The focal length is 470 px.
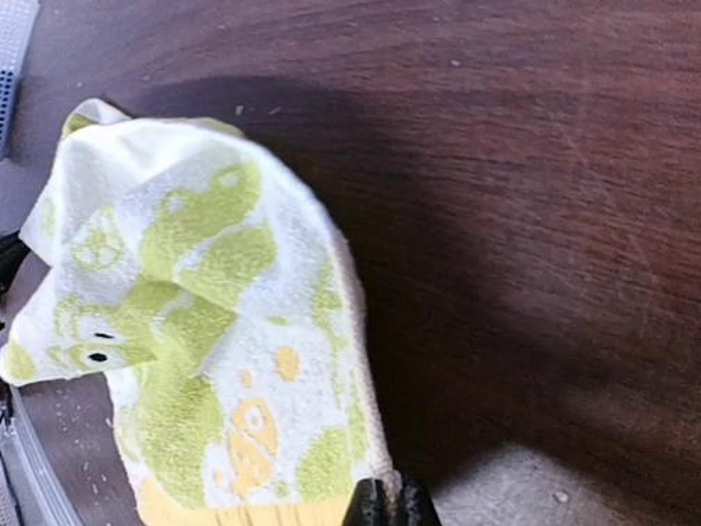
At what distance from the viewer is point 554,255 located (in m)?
0.100

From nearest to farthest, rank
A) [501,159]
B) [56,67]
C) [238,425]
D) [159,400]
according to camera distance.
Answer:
[501,159] < [238,425] < [159,400] < [56,67]

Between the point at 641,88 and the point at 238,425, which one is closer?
the point at 641,88

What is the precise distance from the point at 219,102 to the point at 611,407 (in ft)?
0.587

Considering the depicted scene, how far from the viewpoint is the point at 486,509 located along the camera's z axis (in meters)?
0.110

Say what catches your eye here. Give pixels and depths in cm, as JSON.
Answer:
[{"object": "towel", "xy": [212, 331], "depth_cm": 16.9}]

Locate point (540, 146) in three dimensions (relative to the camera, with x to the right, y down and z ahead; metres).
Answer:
(0.044, -0.027, 0.101)

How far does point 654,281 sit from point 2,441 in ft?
3.479

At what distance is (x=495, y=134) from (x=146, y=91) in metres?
0.209

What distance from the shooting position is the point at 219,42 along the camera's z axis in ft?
0.621

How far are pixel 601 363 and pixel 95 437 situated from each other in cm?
34.6

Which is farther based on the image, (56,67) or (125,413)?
(56,67)

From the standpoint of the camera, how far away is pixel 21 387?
528 mm

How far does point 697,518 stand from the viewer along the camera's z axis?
74mm

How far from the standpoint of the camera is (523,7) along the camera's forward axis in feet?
0.332

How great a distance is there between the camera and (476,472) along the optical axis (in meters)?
0.112

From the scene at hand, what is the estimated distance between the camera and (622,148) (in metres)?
0.088

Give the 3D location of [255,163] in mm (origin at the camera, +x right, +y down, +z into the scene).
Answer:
(-27, -28, 130)
